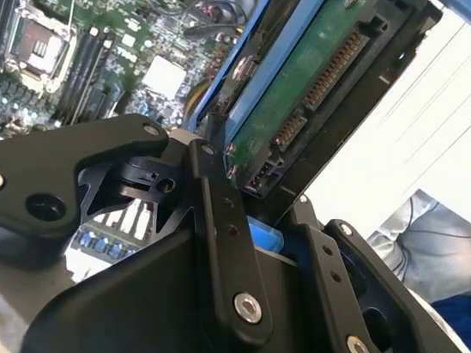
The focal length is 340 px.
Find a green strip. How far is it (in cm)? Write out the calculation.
Pixel: (332, 24)
Opposite edges: (237, 166), (343, 6)
Span in pixels = √((343 − 237)² + (166 − 6)²) = 192 px
True span ≈ 6.2 cm
Depth = focal length × true span ÷ span in pixels = 340 × 6.2 ÷ 192 = 11.0 cm
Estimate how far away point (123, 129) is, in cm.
10.1
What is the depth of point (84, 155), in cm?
8.4
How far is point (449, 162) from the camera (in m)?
0.60
